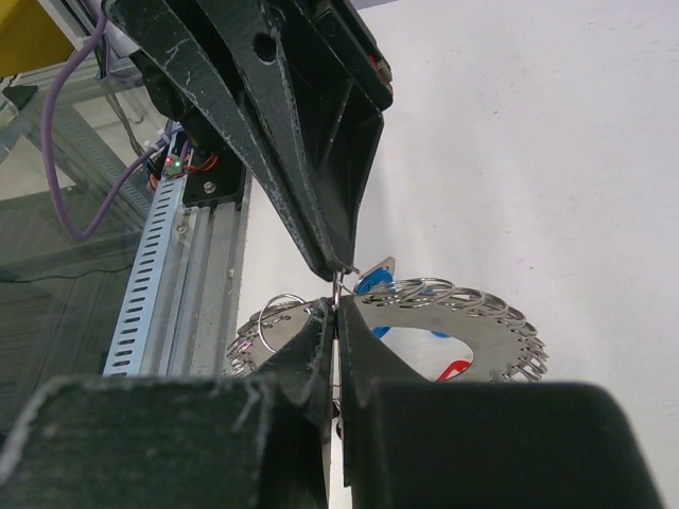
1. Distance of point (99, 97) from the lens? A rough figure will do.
~72 centimeters
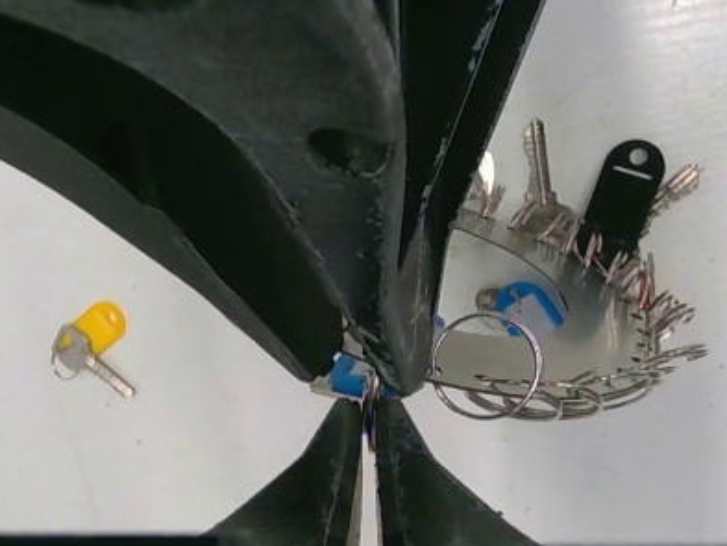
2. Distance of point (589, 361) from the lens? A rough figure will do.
~29 centimeters
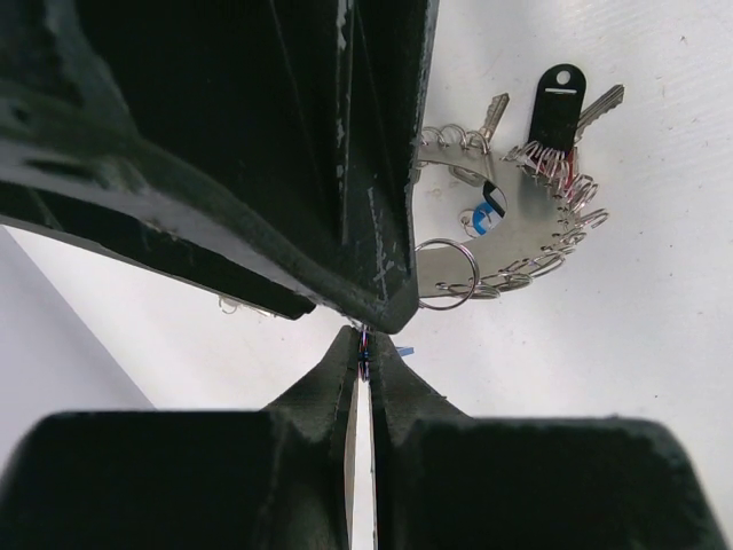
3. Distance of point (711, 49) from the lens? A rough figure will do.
~19 centimeters
